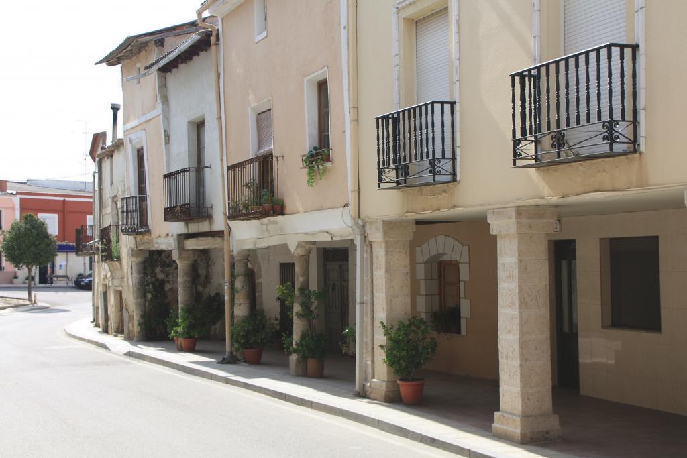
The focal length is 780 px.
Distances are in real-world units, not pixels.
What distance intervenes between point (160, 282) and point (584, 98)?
58.1 ft

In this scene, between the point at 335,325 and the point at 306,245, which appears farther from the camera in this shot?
the point at 335,325

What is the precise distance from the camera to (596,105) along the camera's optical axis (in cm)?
758

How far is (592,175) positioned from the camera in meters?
7.49

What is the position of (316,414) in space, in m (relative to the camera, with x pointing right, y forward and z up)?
(-0.39, 11.28, -2.67)

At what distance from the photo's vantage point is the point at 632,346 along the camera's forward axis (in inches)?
422

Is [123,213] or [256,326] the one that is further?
[123,213]

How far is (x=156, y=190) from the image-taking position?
21.6 metres

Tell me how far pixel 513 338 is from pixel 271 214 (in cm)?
664

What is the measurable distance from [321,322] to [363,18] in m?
8.57

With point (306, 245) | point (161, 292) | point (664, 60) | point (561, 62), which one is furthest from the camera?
point (161, 292)

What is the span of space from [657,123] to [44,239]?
46987 mm

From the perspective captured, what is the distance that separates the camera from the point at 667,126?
6.79 m

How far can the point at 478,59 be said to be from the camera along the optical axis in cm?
916

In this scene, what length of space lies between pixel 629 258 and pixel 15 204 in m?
59.5

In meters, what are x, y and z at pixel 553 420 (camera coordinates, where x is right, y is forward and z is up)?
(2.33, 8.70, -2.14)

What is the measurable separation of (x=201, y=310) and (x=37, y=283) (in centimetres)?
4719

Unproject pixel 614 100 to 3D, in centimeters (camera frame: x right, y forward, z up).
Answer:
(256, 739, 122)

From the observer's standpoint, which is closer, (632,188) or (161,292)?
(632,188)

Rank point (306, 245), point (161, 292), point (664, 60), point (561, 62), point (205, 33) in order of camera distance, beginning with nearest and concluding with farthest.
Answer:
point (664, 60) < point (561, 62) < point (306, 245) < point (205, 33) < point (161, 292)

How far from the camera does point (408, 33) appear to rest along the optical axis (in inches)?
424

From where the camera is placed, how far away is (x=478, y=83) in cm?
921

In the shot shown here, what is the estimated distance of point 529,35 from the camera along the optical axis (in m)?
8.29
